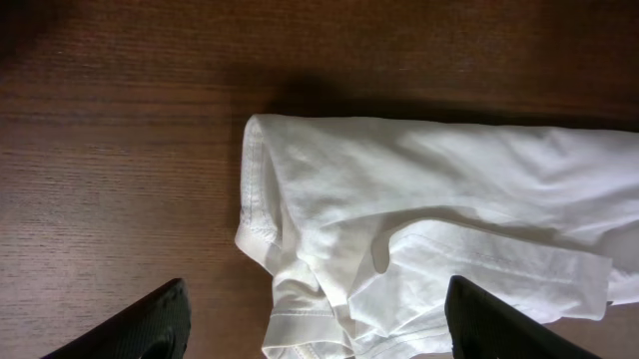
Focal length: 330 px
(1) Tell me how far the end effector's fingertips are from the white fabric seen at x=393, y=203. Answer in cm. A rough figure will do.
Solution: 10 centimeters
